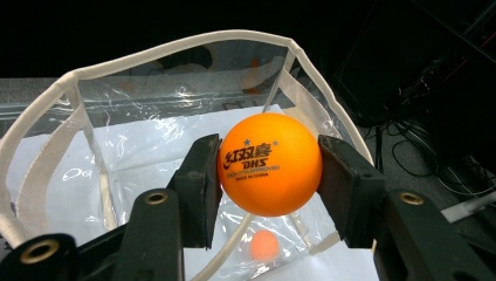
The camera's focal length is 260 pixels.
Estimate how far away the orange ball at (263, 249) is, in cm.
32.1
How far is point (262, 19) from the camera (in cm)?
111.8
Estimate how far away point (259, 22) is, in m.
1.13
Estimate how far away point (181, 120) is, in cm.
44.4
